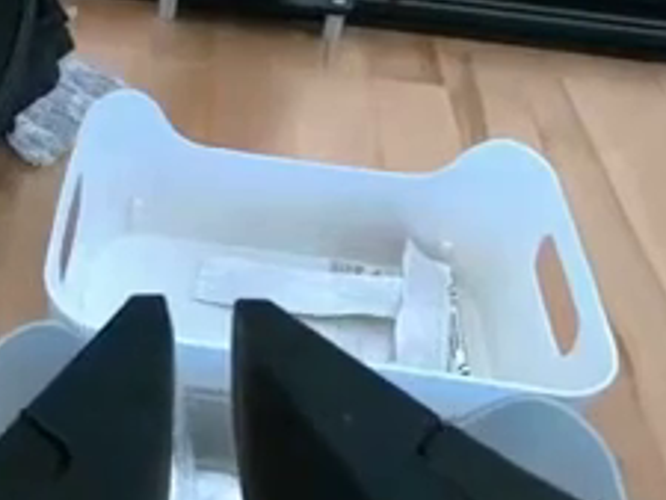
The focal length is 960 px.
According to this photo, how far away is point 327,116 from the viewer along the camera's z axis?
22.04 inches

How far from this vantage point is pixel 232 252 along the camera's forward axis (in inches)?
17.91

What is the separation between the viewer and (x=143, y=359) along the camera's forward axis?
0.086 metres

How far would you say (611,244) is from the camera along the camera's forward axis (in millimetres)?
530

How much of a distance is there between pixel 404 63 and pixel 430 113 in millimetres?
53

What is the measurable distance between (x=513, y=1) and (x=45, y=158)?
359mm

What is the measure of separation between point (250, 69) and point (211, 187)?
164mm

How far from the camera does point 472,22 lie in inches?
25.52

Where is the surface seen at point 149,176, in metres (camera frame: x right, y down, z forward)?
(-0.083, -0.033, 0.426)

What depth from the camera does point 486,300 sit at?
447mm

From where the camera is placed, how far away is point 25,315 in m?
0.404

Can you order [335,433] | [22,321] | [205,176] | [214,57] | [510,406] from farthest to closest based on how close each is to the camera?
[214,57] → [205,176] → [22,321] → [510,406] → [335,433]

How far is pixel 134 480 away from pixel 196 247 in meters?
0.391

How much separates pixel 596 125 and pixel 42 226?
0.336 metres

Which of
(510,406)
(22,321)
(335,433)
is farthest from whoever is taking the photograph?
(22,321)

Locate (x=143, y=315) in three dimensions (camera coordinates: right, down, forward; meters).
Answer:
(-0.020, 0.007, 0.098)

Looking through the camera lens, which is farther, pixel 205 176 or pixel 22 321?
pixel 205 176

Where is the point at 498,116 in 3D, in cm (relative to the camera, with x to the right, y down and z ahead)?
(9.3, -7.9, 59.4)

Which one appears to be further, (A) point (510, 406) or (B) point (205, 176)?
(B) point (205, 176)

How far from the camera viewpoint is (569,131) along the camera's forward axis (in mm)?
598

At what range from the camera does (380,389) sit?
0.278ft

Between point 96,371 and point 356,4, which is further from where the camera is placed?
point 356,4

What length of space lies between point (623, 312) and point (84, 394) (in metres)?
0.442
